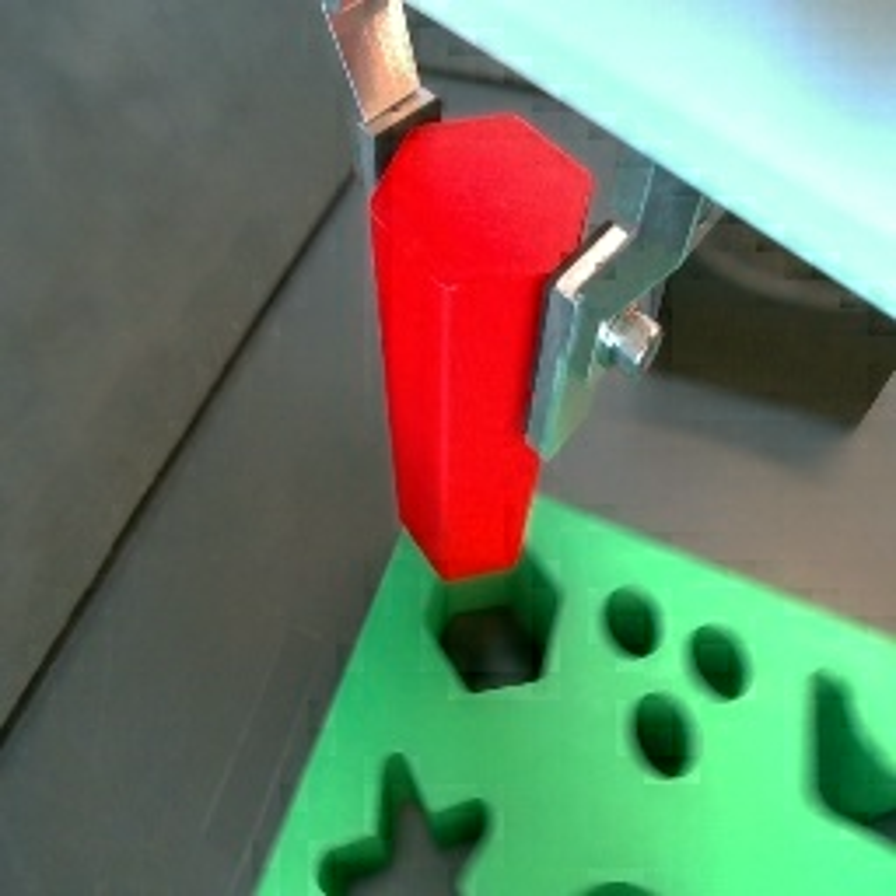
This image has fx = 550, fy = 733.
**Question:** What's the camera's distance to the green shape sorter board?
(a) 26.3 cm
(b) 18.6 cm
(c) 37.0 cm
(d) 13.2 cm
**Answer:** (b)

